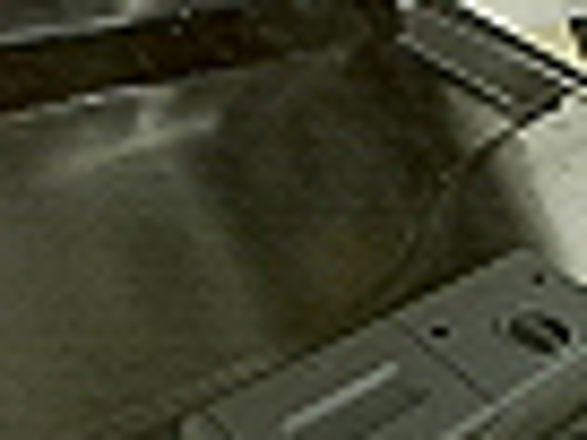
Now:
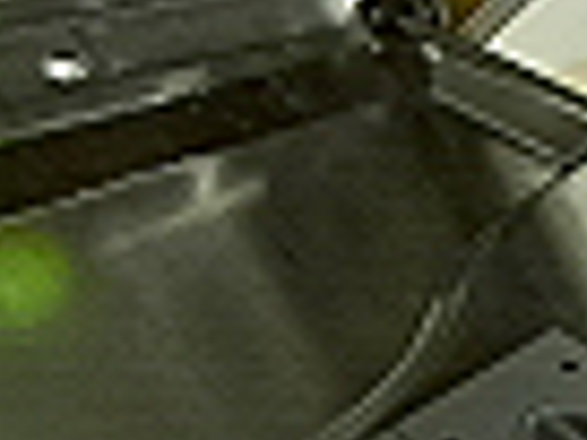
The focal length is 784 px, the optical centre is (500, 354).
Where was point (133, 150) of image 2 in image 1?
[115, 65]
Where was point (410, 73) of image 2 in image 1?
[384, 19]
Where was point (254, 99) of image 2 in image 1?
[230, 27]
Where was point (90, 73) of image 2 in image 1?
out of view
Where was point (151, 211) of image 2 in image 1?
[134, 123]
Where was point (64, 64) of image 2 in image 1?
out of view
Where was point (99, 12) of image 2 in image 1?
out of view
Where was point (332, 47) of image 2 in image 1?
out of view
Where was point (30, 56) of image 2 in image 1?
out of view
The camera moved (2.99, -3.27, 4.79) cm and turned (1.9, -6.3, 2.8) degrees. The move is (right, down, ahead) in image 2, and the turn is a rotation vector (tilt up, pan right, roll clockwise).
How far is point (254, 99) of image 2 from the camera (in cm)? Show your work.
Match in image 1: (230, 27)
Lens distortion: small
Corrected for the turn = (230, 27) rotated by (-1.9, 6.3, -2.8) degrees = (312, 78)
Disparity in x = 312 − 254 = 58 px
Pixels from centre = 312 − 500 = -188 px
Depth = (focal length × move right − pixels from centre × move ahead) ÷ disparity = (784 × 2.99 − (-188) × 4.79) ÷ 58 = (2344.16 − (-900.52)) ÷ 58 = 3244.68 ÷ 58 = 55.9 cm
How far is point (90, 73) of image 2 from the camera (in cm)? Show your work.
Match in image 1: out of view, so can't triangulate
Depth ≈ 55.0 cm
